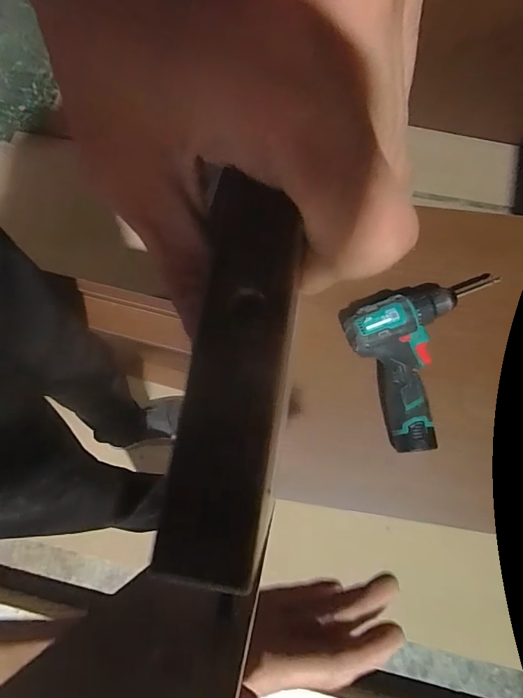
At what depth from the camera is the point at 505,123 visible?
49.25 inches

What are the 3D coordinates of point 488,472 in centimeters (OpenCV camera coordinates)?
(29.4, 16.0, 53.5)

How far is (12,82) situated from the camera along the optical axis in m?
1.472

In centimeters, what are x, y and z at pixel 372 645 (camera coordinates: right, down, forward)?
(6.4, 17.2, 24.0)

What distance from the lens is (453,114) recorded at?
4.168 feet

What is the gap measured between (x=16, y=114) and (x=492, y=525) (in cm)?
178.9

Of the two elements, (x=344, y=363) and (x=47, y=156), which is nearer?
(x=344, y=363)

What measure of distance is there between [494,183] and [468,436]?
105.8 cm

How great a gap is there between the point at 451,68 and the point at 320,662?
1386 millimetres

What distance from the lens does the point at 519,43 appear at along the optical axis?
100.1cm

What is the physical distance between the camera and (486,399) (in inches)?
22.48

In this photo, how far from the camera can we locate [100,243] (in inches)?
55.05

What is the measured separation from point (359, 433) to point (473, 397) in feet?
0.564

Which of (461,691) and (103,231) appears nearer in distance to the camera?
(461,691)

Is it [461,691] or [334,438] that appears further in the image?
[461,691]

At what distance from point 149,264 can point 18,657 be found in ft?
4.083

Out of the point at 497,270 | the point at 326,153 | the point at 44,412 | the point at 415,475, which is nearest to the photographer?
the point at 326,153

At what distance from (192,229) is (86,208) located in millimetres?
1464

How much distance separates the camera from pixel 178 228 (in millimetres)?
107

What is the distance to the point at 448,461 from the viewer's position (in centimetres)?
54.9

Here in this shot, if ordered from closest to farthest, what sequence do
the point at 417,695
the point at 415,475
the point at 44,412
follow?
the point at 44,412 → the point at 415,475 → the point at 417,695

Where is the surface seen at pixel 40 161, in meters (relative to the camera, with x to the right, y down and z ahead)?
(-0.750, -0.635, 1.399)

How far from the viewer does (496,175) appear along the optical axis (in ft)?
4.220
